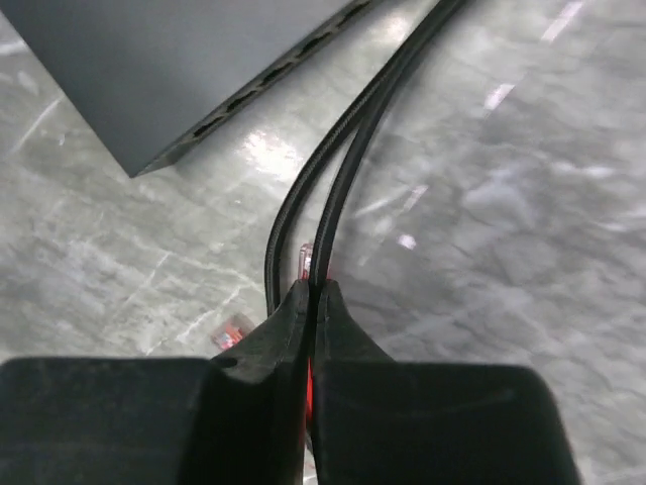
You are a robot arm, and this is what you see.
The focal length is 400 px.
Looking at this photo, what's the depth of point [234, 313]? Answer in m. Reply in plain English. Approximately 0.174 m.
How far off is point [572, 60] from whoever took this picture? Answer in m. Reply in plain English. Looks like 0.118 m.
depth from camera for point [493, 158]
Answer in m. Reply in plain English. Approximately 0.132 m.
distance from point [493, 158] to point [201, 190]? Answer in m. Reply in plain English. roughly 0.107 m
